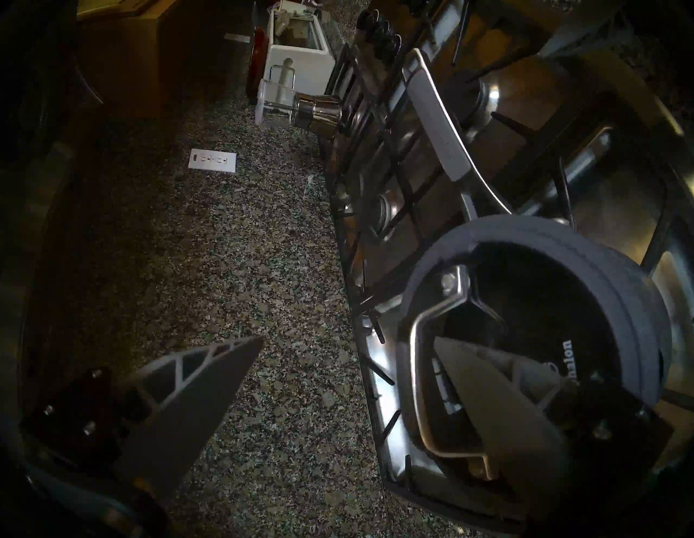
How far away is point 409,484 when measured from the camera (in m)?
0.331

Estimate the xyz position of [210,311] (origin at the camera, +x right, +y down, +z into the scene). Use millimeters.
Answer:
(-252, 78, 473)

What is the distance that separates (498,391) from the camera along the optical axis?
0.070m

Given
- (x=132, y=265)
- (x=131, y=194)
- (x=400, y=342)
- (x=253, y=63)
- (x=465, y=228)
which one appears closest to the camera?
(x=400, y=342)

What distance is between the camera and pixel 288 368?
48.0 cm

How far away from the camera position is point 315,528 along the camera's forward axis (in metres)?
0.369

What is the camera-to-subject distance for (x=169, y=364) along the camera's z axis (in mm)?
71

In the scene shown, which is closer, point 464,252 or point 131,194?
point 464,252

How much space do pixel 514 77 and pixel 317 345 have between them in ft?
1.653

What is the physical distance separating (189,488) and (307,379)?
0.869 feet

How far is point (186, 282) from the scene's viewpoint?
1.569ft

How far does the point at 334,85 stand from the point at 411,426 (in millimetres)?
785

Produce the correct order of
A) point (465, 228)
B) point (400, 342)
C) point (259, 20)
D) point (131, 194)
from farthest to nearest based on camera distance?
point (259, 20) → point (131, 194) → point (465, 228) → point (400, 342)

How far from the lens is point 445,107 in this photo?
15.7 cm

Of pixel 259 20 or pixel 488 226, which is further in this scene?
pixel 259 20

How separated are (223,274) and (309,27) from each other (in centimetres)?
86.0

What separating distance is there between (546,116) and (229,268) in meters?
0.540

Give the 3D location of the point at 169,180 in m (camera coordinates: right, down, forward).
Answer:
(-0.406, -0.205, 0.556)

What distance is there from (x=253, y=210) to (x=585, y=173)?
59.7cm

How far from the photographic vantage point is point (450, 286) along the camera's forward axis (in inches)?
5.15

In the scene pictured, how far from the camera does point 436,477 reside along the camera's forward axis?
0.292 m

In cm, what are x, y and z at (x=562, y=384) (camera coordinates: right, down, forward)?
(5.9, 3.1, 6.3)
